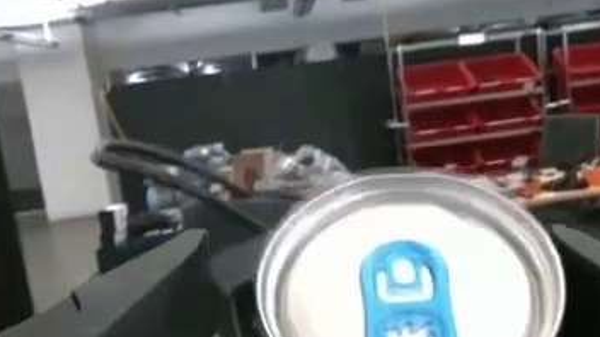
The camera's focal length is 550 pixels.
In camera coordinates, the spot at <198, 28> has a depth of 524 cm.
In camera coordinates, the spot at <205, 135> has a depth of 473 cm.
In camera coordinates, the spot at <587, 228> has a depth of 426 cm.
